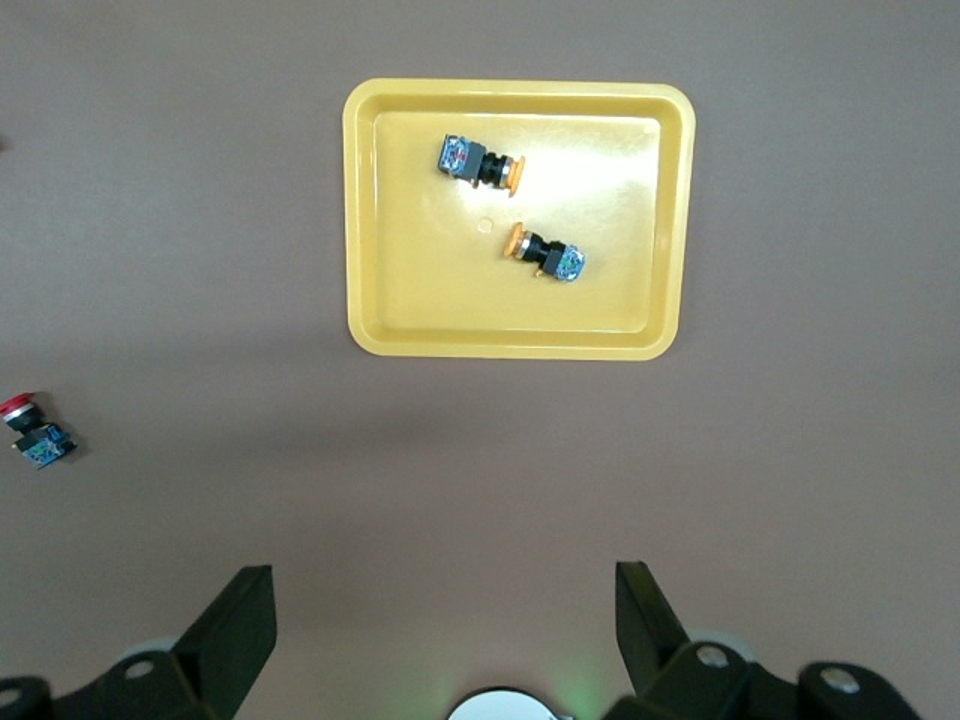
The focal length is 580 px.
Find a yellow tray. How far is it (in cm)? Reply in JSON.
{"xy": [435, 288], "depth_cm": 60.5}
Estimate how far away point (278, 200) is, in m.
0.587
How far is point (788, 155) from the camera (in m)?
0.569
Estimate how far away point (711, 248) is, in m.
0.590
